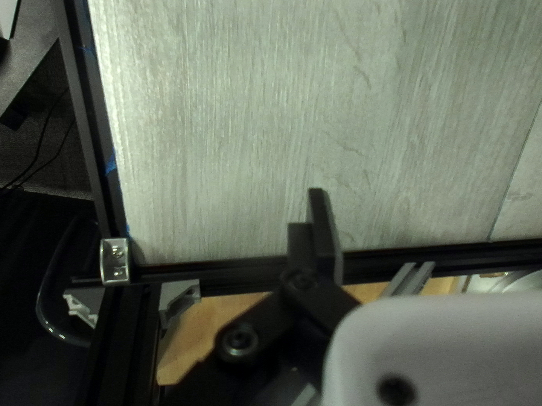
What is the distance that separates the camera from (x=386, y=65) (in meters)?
0.265

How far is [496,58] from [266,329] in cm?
26.6

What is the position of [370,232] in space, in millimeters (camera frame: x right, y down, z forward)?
(83, 25, 337)

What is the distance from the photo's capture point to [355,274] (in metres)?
0.336

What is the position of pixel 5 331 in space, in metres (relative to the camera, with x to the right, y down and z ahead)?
(-0.492, 0.239, 0.774)

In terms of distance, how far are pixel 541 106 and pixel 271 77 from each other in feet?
0.672

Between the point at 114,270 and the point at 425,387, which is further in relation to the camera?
the point at 114,270

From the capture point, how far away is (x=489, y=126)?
11.81 inches

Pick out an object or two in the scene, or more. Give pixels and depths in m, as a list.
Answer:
- black frame rail (417, 256): 0.344 m

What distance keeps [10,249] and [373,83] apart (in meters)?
0.965

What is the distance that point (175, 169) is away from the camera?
28.3 centimetres

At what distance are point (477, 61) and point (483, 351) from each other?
0.257m

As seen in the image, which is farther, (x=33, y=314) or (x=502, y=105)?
(x=33, y=314)

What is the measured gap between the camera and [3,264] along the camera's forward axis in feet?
2.979

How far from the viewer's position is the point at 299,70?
259 mm

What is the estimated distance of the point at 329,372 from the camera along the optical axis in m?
0.075

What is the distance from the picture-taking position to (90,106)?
0.256 m

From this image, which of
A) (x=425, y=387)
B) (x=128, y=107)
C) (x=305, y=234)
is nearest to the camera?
(x=425, y=387)
